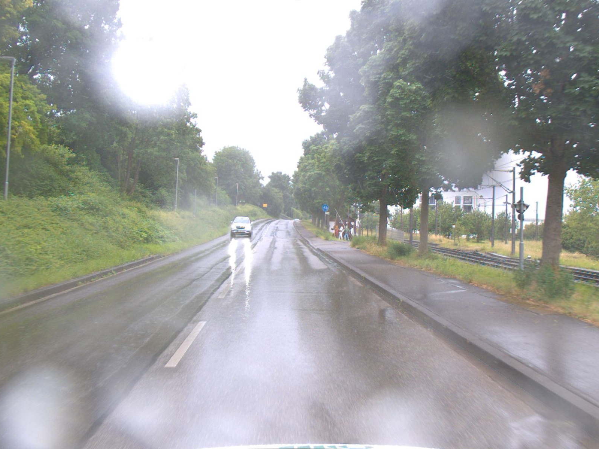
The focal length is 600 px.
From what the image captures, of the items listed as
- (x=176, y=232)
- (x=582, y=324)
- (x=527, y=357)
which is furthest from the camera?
(x=176, y=232)

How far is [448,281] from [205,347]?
27.9 feet

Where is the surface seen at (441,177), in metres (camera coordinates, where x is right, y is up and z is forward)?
(4.82, 1.53, 20.50)

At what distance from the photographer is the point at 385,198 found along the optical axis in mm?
30662

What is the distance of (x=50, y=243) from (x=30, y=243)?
128 cm

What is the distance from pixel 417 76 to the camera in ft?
38.5

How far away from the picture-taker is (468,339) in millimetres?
7805

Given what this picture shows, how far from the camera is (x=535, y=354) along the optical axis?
21.6 feet

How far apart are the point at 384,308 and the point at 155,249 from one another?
596 inches

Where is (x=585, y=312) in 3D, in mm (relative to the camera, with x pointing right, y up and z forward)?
(4288, -1254, 9116)

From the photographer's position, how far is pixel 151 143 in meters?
55.2

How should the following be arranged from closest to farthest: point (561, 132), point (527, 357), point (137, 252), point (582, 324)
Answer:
point (527, 357) → point (582, 324) → point (561, 132) → point (137, 252)

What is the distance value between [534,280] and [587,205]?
2454 inches

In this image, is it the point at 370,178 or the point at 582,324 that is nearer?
the point at 582,324

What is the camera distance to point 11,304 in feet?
34.1

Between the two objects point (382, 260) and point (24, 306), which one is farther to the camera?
point (382, 260)

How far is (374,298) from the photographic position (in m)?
13.1

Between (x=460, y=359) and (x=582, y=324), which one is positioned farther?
(x=582, y=324)

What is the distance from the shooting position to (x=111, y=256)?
18969mm

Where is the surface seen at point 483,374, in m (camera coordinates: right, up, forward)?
(1.93, -1.50, 6.36)

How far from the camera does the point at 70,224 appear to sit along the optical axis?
2088cm

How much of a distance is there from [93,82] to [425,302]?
27865 millimetres

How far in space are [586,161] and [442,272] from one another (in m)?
6.22
